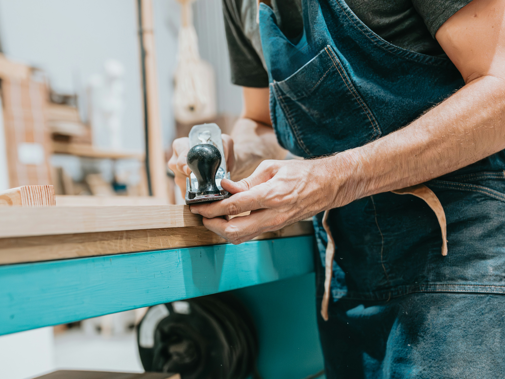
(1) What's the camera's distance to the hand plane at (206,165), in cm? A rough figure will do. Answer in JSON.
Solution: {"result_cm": 84}
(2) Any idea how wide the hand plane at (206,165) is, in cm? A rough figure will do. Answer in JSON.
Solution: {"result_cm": 6}
